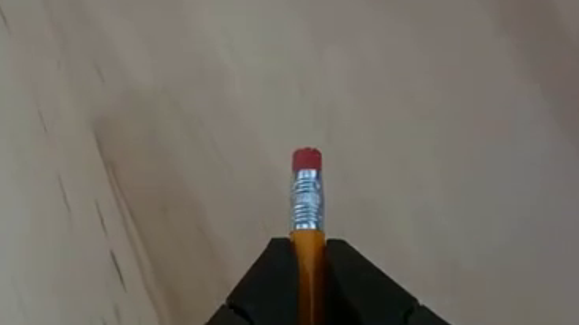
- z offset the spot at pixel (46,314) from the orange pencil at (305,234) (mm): 43
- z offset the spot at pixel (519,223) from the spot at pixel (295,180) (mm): 31
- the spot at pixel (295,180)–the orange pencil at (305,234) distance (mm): 14
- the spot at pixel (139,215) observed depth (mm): 152
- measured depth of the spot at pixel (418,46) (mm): 155
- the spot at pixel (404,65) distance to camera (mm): 154
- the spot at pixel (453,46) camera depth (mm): 154
